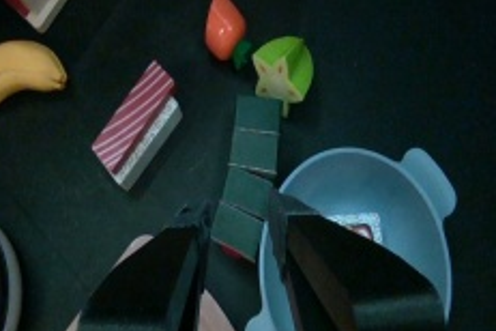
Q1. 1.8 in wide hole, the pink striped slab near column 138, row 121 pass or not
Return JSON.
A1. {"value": true}

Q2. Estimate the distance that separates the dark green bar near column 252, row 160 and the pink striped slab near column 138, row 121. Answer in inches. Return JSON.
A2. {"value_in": 4}

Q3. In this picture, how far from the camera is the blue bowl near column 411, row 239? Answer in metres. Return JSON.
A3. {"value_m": 0.24}

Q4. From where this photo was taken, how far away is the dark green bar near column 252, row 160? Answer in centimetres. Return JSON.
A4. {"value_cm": 26}

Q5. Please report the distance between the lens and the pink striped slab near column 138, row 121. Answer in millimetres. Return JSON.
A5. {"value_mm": 282}

